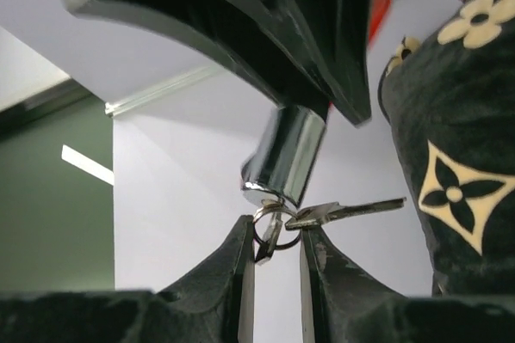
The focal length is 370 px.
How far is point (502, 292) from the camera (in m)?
0.427
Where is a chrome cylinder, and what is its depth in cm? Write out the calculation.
Location: (277, 169)
Edges: (266, 201), (298, 106)
Size in the image = sqrt((298 - 266)**2 + (201 - 106)**2) = 100 px
Real size ~ 4.2 cm
Depth = focal length * real size / size in the image = 370 * 4.2 / 100 = 15.5 cm
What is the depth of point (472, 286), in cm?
46.0
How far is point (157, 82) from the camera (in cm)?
98.9
